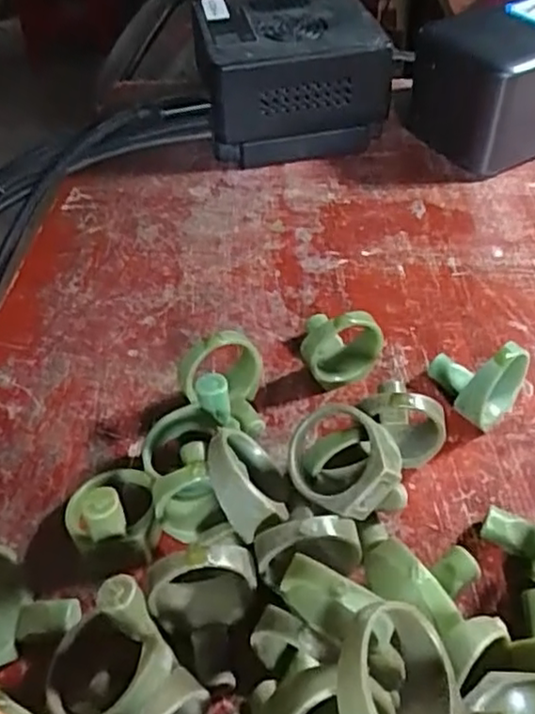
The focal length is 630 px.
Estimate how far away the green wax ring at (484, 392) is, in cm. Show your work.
Endpoints: (518, 345), (454, 410)
True size ≈ 2.6 cm
Apparent size = √((518 − 454)² + (410 − 345)²) = 91 px
Depth = focal length × true size / apparent size = 630 × 2.6 / 91 = 18.0 cm
